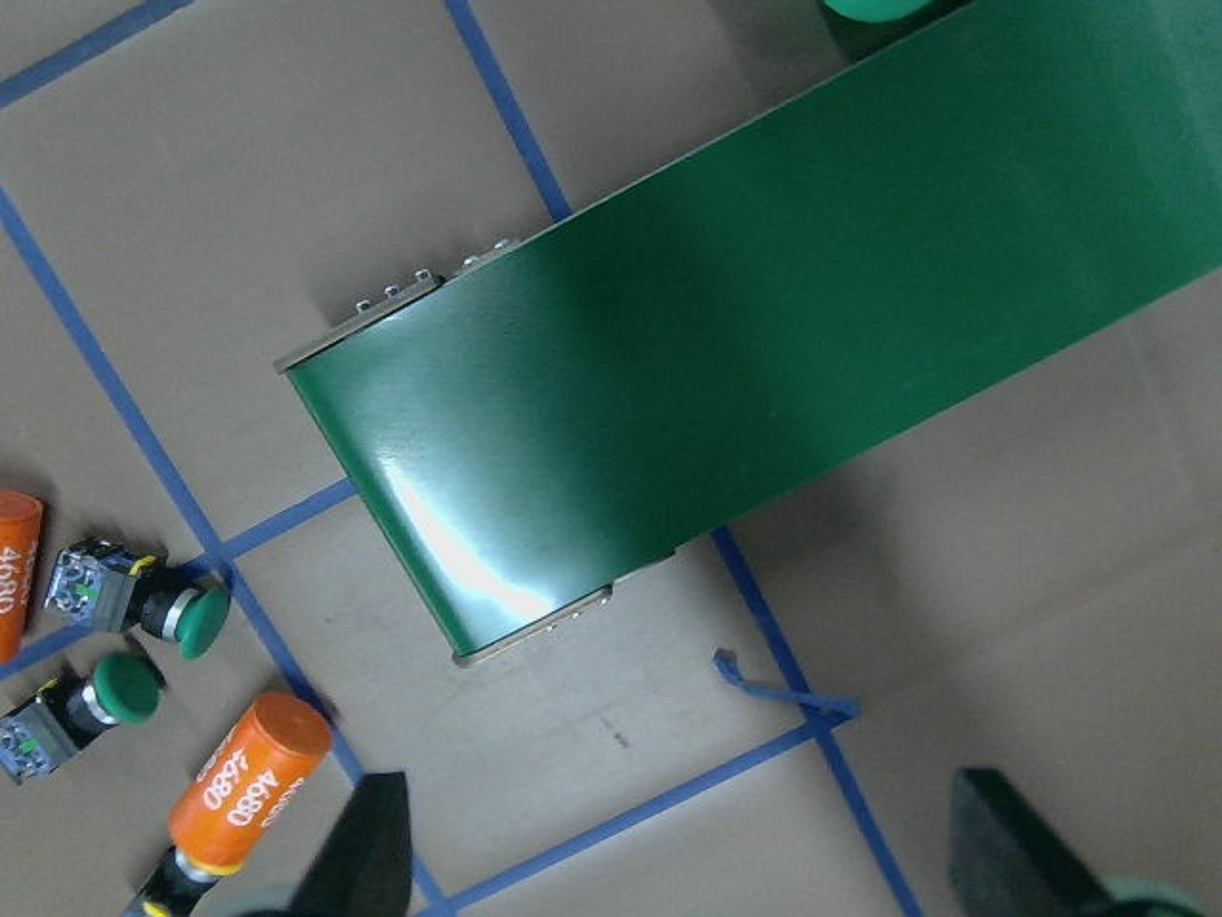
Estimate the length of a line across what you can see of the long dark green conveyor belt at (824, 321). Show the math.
True size ≈ 14.7 cm
Edges: (726, 135), (885, 438)
Size in the image = √((885 - 726)² + (438 - 135)²) = 342 px
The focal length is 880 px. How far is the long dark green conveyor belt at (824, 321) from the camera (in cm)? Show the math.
Depth = focal length × true size / size in the image = 880 × 14.7 / 342 = 37.8 cm
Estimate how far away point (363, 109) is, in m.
0.425
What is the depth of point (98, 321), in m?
0.437
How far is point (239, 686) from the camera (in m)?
0.476
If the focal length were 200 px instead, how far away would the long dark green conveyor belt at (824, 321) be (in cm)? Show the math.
Depth = focal length × true size / size in the image = 200 × 14.7 / 342 = 8.6 cm
